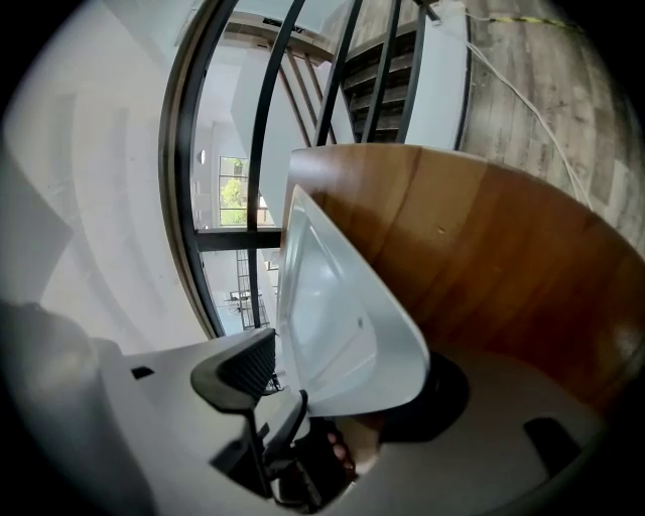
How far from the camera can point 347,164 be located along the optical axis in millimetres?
119

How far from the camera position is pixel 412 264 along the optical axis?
0.079m

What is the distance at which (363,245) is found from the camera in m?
0.113

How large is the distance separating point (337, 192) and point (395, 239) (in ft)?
0.197

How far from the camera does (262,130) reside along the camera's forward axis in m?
0.302

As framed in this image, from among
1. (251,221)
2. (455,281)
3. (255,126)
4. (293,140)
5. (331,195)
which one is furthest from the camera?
(293,140)

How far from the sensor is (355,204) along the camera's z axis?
12.5 centimetres

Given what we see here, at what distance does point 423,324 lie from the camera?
0.073 m

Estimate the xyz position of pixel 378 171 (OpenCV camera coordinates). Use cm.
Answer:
(3.9, -5.7, 9.3)

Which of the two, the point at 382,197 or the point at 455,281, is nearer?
the point at 455,281

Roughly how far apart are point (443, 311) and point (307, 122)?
2.049 metres

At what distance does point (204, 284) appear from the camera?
428 mm

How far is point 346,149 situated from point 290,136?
1.837 m

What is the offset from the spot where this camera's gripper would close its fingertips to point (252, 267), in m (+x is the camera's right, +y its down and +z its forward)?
(-0.232, -0.008, 0.391)

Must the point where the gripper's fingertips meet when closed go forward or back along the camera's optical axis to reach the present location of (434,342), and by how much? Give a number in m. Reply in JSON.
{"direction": "back", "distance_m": 0.040}

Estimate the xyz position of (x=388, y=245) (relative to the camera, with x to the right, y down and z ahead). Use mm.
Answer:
(43, -6, 93)

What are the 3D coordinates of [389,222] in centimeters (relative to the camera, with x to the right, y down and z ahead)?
(4.3, -2.1, 9.1)

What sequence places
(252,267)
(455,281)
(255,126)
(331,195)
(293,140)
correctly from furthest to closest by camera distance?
(293,140) > (252,267) > (255,126) > (331,195) > (455,281)

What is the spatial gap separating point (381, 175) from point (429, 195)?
3.7 centimetres

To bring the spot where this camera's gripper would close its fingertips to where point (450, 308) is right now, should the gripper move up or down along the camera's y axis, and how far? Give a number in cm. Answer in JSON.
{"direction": "up", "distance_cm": 2.6}

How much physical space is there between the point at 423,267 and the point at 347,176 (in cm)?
9.7

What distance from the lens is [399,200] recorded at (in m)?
0.082

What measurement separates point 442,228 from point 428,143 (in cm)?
80.3

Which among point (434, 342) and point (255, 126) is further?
point (255, 126)

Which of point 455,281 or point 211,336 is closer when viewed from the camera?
point 455,281

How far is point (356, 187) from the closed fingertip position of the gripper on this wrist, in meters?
0.114

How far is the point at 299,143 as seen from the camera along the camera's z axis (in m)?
1.514
